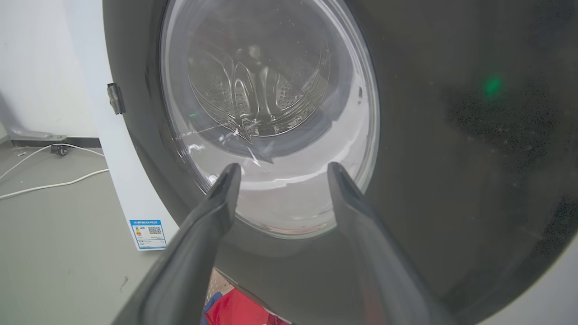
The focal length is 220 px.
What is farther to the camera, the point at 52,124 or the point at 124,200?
the point at 52,124

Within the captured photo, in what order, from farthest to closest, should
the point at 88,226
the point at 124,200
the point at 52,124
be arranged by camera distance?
the point at 52,124
the point at 88,226
the point at 124,200

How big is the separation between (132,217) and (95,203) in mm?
356

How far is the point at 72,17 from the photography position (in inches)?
11.74

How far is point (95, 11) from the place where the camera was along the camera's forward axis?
0.983 ft

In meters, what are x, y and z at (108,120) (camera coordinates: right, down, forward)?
(-0.313, -0.063, 0.379)

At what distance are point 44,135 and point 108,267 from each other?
30.26 inches

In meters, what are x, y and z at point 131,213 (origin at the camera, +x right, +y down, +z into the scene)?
(-0.355, 0.130, 0.496)

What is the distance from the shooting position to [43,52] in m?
0.751

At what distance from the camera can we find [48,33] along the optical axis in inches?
28.47

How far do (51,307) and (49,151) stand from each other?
77.8 centimetres

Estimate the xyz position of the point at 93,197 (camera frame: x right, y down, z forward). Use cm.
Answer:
(-66.4, 14.2, 73.8)

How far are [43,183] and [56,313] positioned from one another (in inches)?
21.89

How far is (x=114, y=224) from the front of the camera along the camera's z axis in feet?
2.166

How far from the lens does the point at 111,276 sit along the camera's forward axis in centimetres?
53.0

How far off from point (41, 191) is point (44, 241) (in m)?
0.262

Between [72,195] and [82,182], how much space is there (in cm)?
7.0

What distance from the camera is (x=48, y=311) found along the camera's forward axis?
0.445 metres

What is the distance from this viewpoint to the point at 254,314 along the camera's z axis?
38.8cm

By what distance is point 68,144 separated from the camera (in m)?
0.938

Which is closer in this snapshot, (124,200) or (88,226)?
(124,200)

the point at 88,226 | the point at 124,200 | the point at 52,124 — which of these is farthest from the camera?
the point at 52,124
